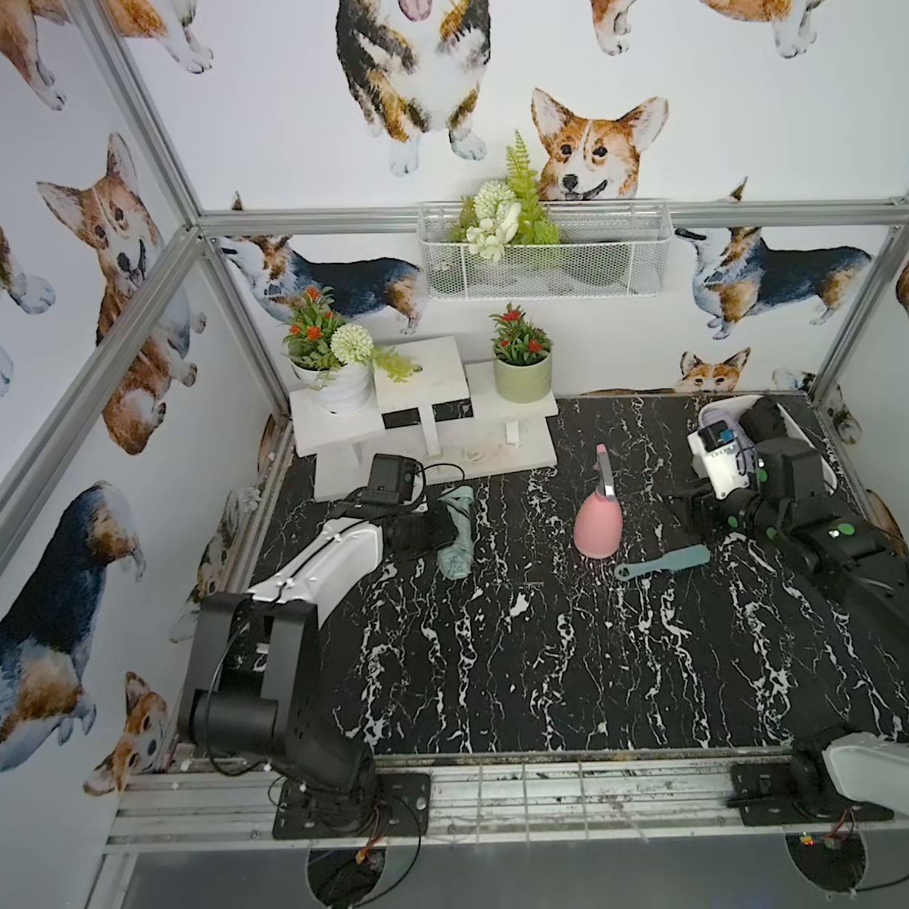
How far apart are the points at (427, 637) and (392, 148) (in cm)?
76.7
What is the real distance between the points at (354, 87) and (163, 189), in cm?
34.2
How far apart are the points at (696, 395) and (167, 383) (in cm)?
100.8
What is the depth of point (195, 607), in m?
0.945
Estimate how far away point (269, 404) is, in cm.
122.9
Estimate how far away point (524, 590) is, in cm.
95.5
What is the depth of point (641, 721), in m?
0.821
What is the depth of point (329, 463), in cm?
112.0
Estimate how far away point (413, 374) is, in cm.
94.6
